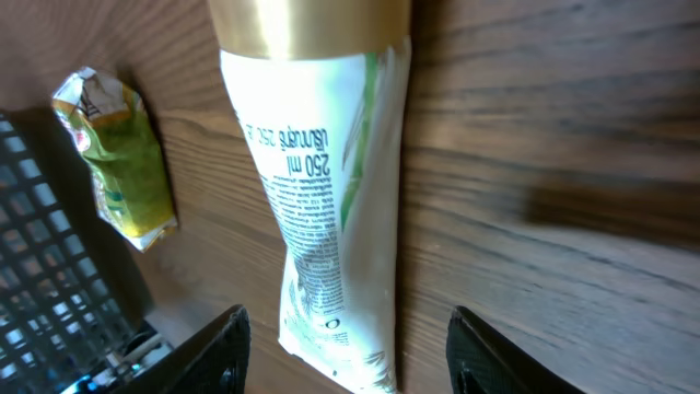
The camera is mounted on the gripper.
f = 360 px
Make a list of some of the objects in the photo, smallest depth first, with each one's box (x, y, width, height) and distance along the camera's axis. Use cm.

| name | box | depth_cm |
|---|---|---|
| white lotion tube | [210, 0, 200, 393] | 7.6 |
| green snack packet | [52, 67, 125, 185] | 21.6 |
| gray plastic basket | [0, 115, 133, 278] | 44.5 |

